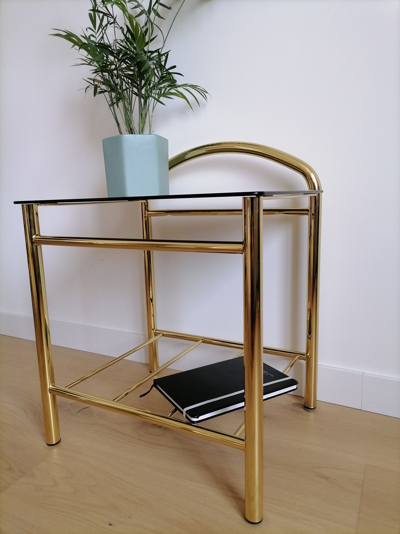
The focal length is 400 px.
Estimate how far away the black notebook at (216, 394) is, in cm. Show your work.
Opposite edges: (154, 386), (296, 381)
True size ≈ 25.4 cm
Size in pixels = √((296 - 154)² + (386 - 381)²) = 142 px
Distance = focal length · true size / size in pixels = 400 · 25.4 / 142 = 71.5 cm
